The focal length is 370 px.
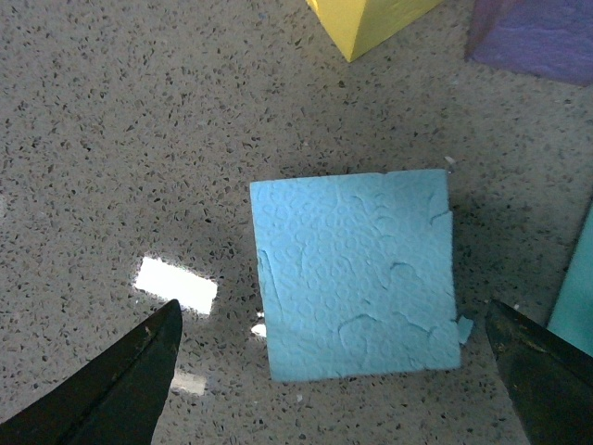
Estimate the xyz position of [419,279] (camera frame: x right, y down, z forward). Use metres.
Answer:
(0.035, 0.015, 0.107)

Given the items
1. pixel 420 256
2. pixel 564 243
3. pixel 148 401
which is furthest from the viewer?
pixel 564 243

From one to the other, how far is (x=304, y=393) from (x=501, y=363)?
0.312ft

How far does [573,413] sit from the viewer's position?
73 millimetres

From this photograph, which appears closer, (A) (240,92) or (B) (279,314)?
(B) (279,314)

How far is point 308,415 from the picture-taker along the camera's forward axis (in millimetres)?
164

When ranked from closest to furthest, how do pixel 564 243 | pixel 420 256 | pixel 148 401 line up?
pixel 148 401 < pixel 420 256 < pixel 564 243

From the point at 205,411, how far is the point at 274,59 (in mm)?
162

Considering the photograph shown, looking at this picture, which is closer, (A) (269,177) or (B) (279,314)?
(B) (279,314)

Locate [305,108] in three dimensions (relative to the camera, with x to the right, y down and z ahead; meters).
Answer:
(0.004, -0.053, 0.166)

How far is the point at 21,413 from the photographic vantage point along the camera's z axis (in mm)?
61

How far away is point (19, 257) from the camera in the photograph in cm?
16.8

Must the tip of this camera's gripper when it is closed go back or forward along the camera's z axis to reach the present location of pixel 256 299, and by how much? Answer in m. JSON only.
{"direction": "forward", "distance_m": 0.065}

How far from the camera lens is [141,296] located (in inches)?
6.55

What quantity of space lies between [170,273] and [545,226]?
16.9 centimetres

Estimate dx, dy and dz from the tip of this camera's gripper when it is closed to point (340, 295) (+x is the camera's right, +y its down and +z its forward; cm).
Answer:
(0.5, -0.3, 0.7)

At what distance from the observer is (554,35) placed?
0.136m

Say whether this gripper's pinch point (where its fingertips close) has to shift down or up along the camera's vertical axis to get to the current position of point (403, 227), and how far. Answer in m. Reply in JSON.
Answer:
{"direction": "up", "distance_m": 0.022}

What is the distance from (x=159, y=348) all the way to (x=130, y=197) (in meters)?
0.103

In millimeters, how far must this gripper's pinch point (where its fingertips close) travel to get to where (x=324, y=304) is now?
7

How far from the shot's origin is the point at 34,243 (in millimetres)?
167

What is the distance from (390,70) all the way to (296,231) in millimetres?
101

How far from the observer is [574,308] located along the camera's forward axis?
15.2 cm

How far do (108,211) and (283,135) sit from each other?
3.42 inches

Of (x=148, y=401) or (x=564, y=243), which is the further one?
(x=564, y=243)

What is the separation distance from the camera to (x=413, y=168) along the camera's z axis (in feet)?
0.540

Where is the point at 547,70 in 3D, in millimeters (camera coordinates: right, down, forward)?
(108, -68, 158)
